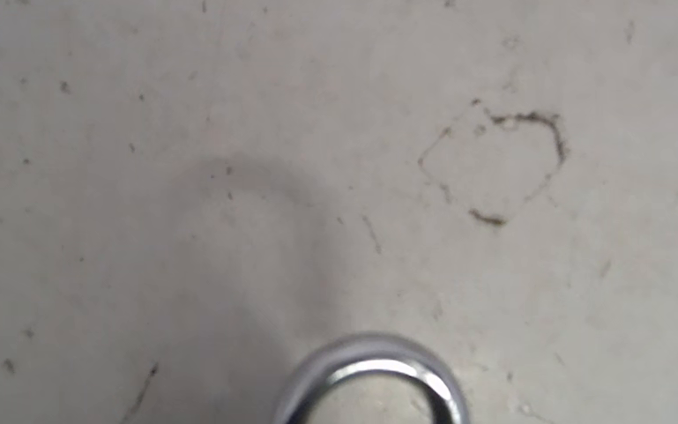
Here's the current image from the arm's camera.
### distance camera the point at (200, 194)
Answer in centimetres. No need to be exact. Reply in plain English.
Measured from the camera, the point at (200, 194) is 10 centimetres away.

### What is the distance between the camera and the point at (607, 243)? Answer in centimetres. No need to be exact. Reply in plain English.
The distance from the camera to the point at (607, 243) is 12 centimetres.

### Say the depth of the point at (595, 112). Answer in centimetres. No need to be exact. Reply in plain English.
The point at (595, 112) has a depth from the camera of 11 centimetres.

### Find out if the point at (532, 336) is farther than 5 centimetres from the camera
yes

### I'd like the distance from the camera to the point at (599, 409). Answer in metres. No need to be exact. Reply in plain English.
The depth of the point at (599, 409) is 0.12 metres.

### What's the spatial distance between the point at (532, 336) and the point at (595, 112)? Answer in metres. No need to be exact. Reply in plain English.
The straight-line distance between the point at (532, 336) and the point at (595, 112) is 0.04 metres.

